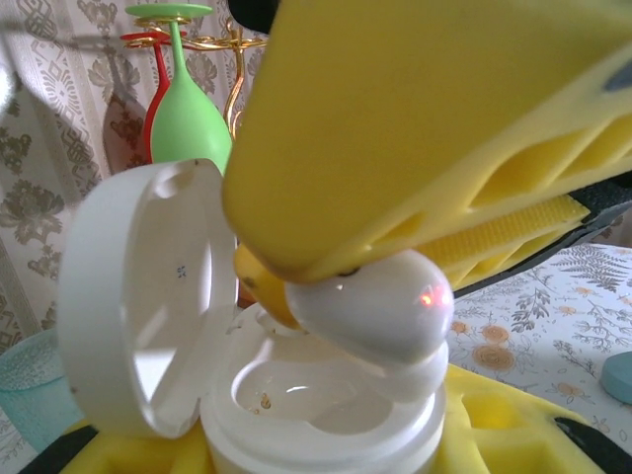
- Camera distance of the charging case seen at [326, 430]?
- Approximately 6 cm
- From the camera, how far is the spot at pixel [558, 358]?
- Approximately 38 cm
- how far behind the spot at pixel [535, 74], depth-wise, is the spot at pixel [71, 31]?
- Approximately 41 cm
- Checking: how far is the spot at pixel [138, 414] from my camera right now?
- Approximately 5 cm
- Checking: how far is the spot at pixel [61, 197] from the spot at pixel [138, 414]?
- Approximately 50 cm
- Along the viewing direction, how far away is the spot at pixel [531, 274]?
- Approximately 53 cm
